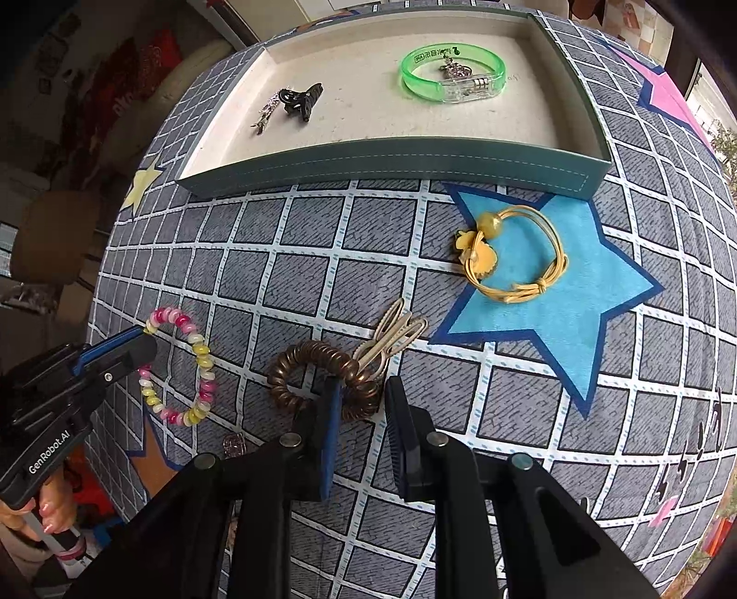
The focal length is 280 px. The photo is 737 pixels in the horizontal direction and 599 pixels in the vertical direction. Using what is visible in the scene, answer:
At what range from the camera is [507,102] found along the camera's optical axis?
5.06 inches

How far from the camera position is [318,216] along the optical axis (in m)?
0.160

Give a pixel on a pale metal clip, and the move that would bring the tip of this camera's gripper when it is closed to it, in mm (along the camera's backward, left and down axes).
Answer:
(391,337), offset (-5, -14, -26)

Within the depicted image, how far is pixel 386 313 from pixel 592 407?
0.114m

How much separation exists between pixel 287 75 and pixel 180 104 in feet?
0.910

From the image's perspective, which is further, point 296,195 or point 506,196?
point 296,195

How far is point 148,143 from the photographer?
2.720ft

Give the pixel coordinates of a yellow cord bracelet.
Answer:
[511, 251]

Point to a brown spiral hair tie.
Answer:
(317,383)

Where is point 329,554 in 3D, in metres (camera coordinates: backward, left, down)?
(-0.122, 0.018, 0.140)

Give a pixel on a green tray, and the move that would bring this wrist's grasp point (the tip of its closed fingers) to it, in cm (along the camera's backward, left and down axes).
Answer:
(415,161), offset (0.2, -2.7, -11.4)

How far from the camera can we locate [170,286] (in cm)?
20.2

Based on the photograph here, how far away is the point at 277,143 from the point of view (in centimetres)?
18.3

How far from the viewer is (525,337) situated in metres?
0.113

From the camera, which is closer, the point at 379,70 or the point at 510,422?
the point at 510,422

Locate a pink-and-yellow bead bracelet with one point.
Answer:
[184,369]

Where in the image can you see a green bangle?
[454, 73]

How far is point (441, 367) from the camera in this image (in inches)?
4.89

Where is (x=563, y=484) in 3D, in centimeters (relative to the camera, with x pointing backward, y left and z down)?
(-9.2, -9.8, 8.2)

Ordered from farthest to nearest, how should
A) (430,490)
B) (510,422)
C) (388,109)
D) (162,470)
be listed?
(162,470) → (388,109) → (510,422) → (430,490)

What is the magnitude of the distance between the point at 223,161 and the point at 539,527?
0.297 m

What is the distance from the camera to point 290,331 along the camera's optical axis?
0.500 feet

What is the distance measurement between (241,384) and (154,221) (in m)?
0.225
